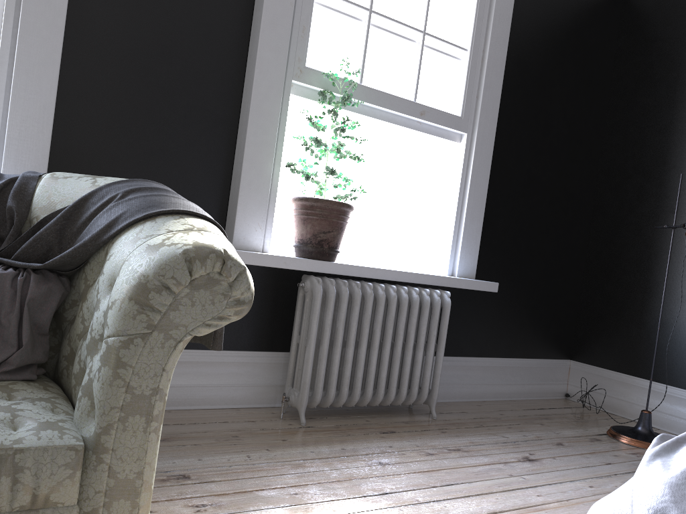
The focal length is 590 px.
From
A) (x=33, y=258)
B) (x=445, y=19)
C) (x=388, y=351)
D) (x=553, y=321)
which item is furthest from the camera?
(x=553, y=321)

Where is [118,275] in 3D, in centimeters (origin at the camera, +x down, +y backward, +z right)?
(2, -164, -62)

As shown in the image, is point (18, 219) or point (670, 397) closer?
point (18, 219)

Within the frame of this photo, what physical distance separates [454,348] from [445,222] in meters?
0.93

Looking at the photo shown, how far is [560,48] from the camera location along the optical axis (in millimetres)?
4662

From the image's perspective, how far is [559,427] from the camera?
401 cm

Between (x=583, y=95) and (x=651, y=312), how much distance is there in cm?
182

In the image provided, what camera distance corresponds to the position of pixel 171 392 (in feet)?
10.6

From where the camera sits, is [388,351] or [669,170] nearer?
[388,351]

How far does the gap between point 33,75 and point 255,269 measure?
4.82 feet

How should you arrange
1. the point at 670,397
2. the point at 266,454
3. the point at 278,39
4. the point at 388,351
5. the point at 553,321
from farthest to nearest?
the point at 553,321 → the point at 670,397 → the point at 388,351 → the point at 278,39 → the point at 266,454

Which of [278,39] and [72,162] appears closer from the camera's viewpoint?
[72,162]

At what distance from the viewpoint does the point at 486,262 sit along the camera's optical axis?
445cm

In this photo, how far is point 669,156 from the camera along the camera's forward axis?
455 centimetres

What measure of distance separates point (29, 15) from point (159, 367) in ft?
6.51

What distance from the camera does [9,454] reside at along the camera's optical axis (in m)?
1.37

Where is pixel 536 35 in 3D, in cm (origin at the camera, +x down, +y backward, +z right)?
(-178, -451, 147)

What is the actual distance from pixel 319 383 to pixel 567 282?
266 cm

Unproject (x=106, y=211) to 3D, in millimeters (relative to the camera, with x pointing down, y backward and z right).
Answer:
(-186, -1932, -770)

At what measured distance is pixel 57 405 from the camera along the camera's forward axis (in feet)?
5.48

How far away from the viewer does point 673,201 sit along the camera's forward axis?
14.7ft

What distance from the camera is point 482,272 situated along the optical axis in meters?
4.44

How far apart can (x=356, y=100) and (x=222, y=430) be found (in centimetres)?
205
